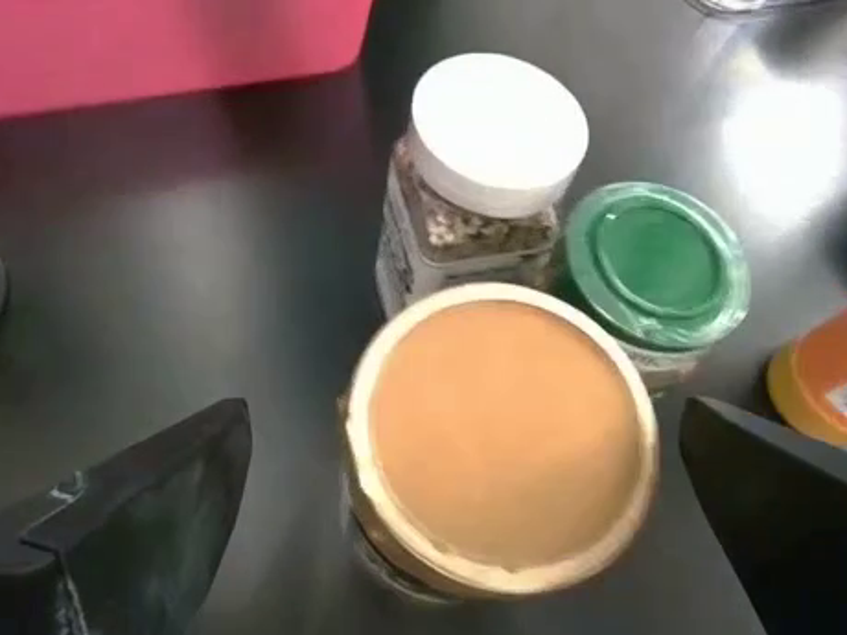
Determine whether the tan-lidded furikake jar near (499, 442) is narrower than 10 centimeters. yes
Work out how far the white-lidded jar near (483, 175) is from the camera's viewpoint. Give it in cm. ~14.1 centimeters
Which is the far one, the tan-lidded furikake jar near (499, 442) or the table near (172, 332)? the table
Now find how far the table is from the tan-lidded furikake jar near (499, 442). Give it in cm. ~16.1 centimeters
